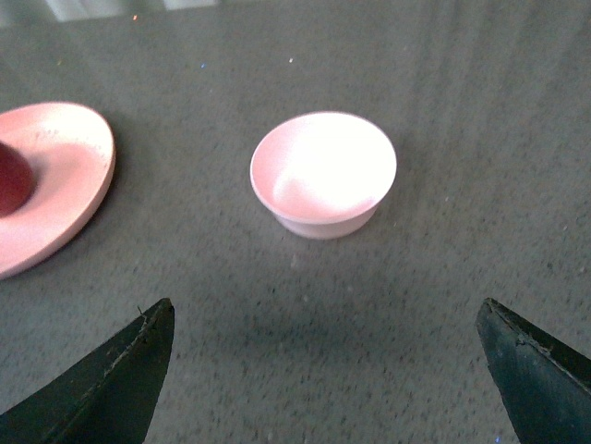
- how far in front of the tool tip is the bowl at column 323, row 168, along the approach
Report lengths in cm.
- 26.2 cm
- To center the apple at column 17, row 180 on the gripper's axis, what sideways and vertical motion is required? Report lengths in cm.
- left by 28.1 cm, then down by 7.0 cm
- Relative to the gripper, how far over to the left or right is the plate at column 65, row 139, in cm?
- left by 27.6 cm
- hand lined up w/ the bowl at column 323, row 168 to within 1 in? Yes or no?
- no
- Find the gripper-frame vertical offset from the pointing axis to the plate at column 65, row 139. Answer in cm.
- down by 5.4 cm
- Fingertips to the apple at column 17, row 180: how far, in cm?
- 38.4 cm
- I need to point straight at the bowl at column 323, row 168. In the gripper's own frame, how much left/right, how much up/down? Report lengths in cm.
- right by 1.8 cm, then down by 6.1 cm
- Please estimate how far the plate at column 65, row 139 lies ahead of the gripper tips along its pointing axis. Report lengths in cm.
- 33.8 cm
